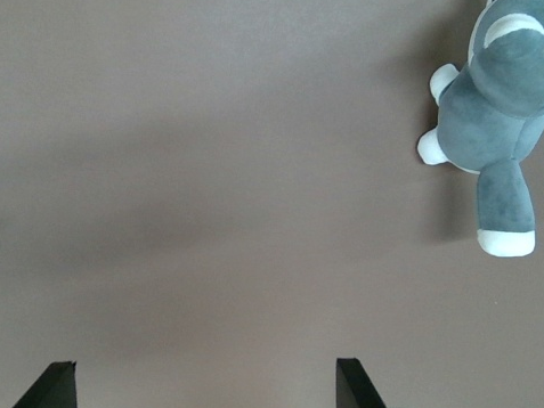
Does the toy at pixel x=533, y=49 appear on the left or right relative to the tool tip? Right, no doubt.
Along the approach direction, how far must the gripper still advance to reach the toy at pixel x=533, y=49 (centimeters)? I'd say 20.2 centimeters.
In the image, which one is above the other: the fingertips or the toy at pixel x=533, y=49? In the image, the toy at pixel x=533, y=49 is above the fingertips.
